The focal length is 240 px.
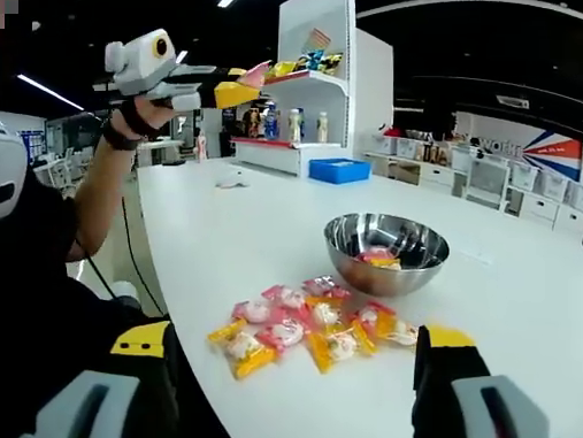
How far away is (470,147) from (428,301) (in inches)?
87.73

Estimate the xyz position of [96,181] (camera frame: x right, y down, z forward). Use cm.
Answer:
(-31.2, -5.8, 29.0)

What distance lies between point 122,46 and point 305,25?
5.250 ft

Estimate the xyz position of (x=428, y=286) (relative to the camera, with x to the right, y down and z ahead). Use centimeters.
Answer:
(23.7, 11.9, 36.1)

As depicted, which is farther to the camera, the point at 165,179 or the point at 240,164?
the point at 240,164

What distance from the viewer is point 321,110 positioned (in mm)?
1322

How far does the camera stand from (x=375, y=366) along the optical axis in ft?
0.74

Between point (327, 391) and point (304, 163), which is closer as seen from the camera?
point (327, 391)

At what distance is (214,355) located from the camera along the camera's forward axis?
0.780 ft

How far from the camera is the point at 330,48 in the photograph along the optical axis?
46.59 inches

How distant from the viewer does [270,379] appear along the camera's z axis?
214 millimetres

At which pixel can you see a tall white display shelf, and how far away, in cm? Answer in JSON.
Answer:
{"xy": [307, 77], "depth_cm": 104.6}

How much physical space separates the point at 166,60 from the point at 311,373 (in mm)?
400

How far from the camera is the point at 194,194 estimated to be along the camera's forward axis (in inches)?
33.55

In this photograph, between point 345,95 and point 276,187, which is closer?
point 276,187

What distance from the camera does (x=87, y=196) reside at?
0.971 ft

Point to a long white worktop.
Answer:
(554, 314)

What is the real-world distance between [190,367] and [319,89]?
1.38m

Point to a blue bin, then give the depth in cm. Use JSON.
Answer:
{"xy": [340, 171], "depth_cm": 105.0}

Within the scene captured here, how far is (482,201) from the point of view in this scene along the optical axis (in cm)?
178.8
